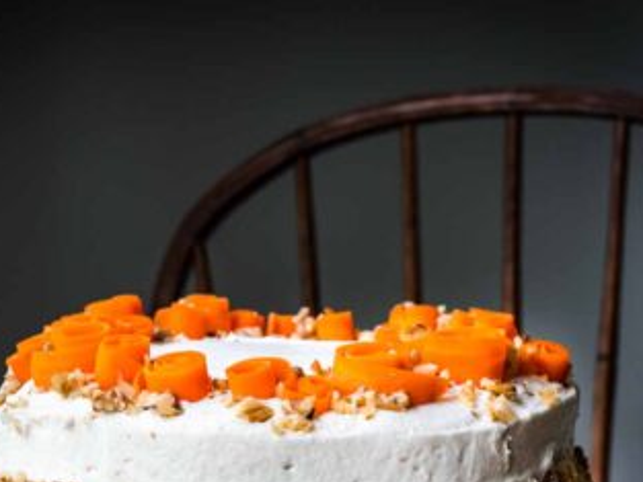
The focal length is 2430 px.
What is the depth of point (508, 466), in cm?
88.9
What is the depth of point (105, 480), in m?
0.878
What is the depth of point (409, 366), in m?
0.894
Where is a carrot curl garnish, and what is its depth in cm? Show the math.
Location: (177, 376)
Opposite edges: (138, 376), (210, 380)
Apparent span = √((210 - 138)² + (380 - 376)²) = 72 px
Actual span ≈ 2.6 cm
Depth = focal length × actual span / apparent span = 2430 × 2.6 / 72 = 87.8 cm
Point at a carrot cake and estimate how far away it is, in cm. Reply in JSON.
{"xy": [284, 474], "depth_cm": 86.0}
